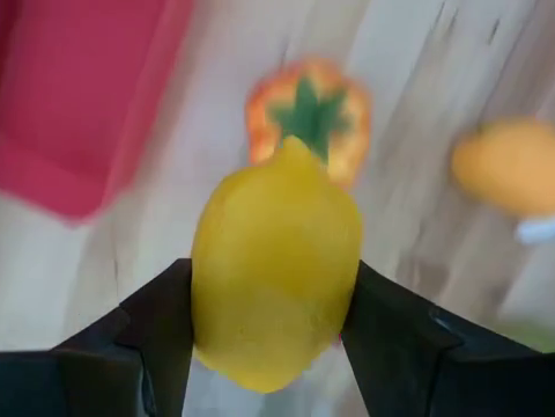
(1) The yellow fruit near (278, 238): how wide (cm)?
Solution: 3.9
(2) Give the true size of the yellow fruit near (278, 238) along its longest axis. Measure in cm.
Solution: 6.4
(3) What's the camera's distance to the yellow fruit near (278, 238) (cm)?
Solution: 8.6
